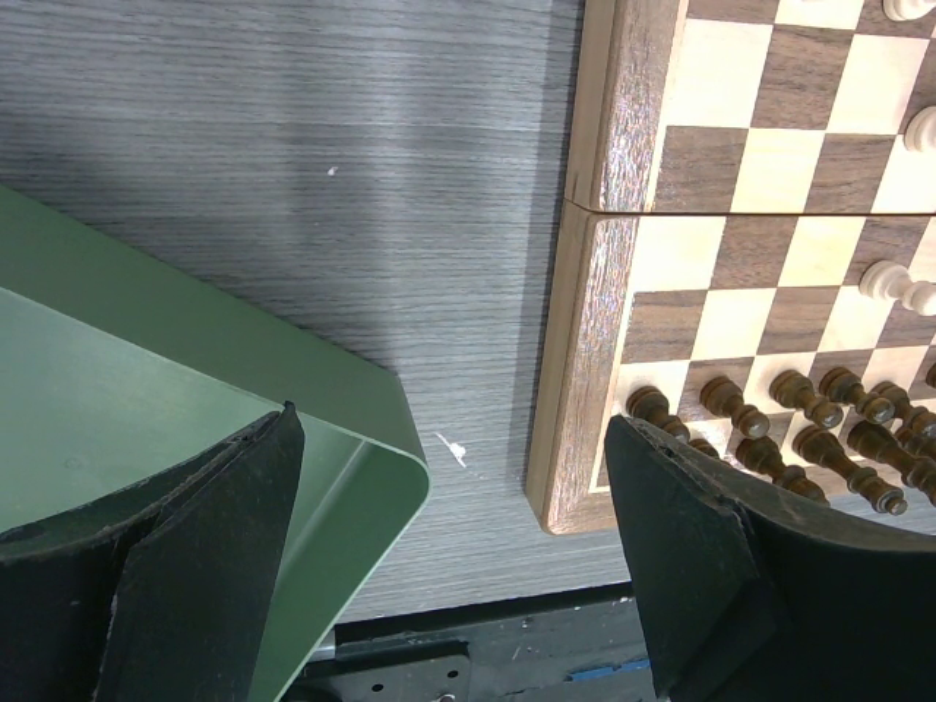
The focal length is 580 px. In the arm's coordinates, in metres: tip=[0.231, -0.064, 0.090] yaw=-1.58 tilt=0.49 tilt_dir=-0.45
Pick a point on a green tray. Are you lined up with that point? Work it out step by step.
Green tray: at (183, 391)
Where the gripper would land: (411, 317)
Error right in the image ≈ -0.085 m
Error up in the image ≈ -0.023 m
Image right, in the arm's axes = (cos(yaw), sin(yaw)) = (cos(-1.58), sin(-1.58)) = (-0.009, -1.000)
Image up, in the arm's axes = (-sin(yaw), cos(yaw)) = (1.000, -0.009)
Move = error right · image right + error up · image up = -0.085 · (-0.009, -1.000) + (-0.023) · (1.000, -0.009) = (-0.022, 0.085) m
New position = tip + move = (0.231, -0.064) + (-0.022, 0.085) = (0.209, 0.021) m
Distance to move = √((-0.022)² + 0.085²) = 0.088 m
Lined up (within 0.02 m)? 0.088 ≥ 0.02, so no
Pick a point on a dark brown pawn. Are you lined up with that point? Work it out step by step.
Dark brown pawn: at (813, 445)
Where the gripper would land: (411, 317)
Error right in the image ≈ 0.175 m
Error up in the image ≈ -0.065 m
Image right, in the arm's axes = (cos(yaw), sin(yaw)) = (cos(-1.58), sin(-1.58)) = (-0.009, -1.000)
Image up, in the arm's axes = (-sin(yaw), cos(yaw)) = (1.000, -0.009)
Move = error right · image right + error up · image up = 0.175 · (-0.009, -1.000) + (-0.065) · (1.000, -0.009) = (-0.067, -0.174) m
New position = tip + move = (0.231, -0.064) + (-0.067, -0.174) = (0.164, -0.238) m
Distance to move = √((-0.067)² + (-0.174)²) = 0.186 m
Lined up (within 0.02 m)? 0.186 ≥ 0.02, so no
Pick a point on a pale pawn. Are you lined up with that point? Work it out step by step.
Pale pawn: at (885, 281)
Where the gripper would land: (411, 317)
Error right in the image ≈ 0.180 m
Error up in the image ≈ 0.013 m
Image right, in the arm's axes = (cos(yaw), sin(yaw)) = (cos(-1.58), sin(-1.58)) = (-0.009, -1.000)
Image up, in the arm's axes = (-sin(yaw), cos(yaw)) = (1.000, -0.009)
Move = error right · image right + error up · image up = 0.180 · (-0.009, -1.000) + 0.013 · (1.000, -0.009) = (0.011, -0.180) m
New position = tip + move = (0.231, -0.064) + (0.011, -0.180) = (0.242, -0.244) m
Distance to move = √(0.011² + (-0.180)²) = 0.180 m
Lined up (within 0.02 m)? 0.180 ≥ 0.02, so no
